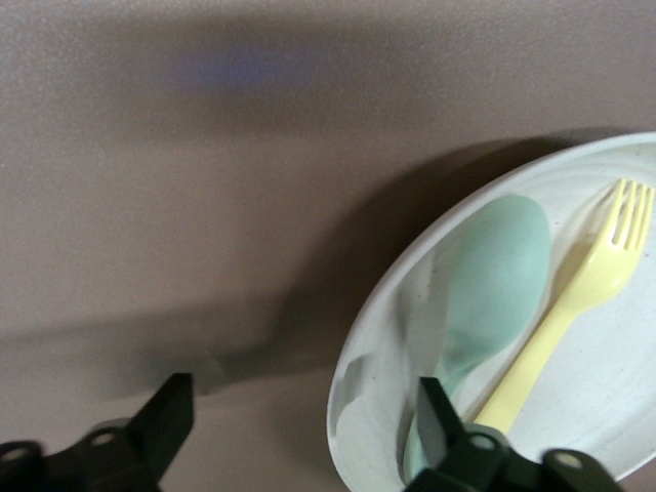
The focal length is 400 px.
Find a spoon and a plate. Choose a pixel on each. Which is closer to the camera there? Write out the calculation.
Spoon: at (497, 282), depth: about 13.8 cm
Plate: at (590, 404), depth: about 20.8 cm
Compare the depths: 13.8 < 20.8
Answer: spoon
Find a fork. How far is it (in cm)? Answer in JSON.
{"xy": [607, 269], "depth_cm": 15.7}
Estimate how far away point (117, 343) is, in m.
0.139
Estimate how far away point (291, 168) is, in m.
0.126
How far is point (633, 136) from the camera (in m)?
0.133
